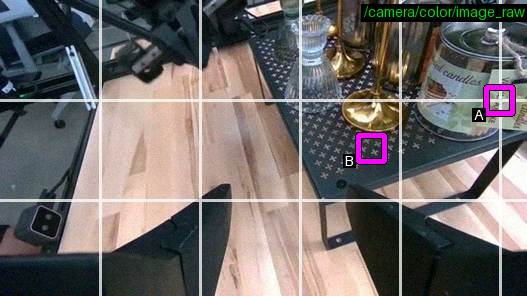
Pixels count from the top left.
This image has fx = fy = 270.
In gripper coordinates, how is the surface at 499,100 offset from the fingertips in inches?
6.5 right, 0.8 up, 4.2 forward
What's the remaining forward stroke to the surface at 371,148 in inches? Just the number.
6.1
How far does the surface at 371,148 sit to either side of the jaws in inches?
3.6 right
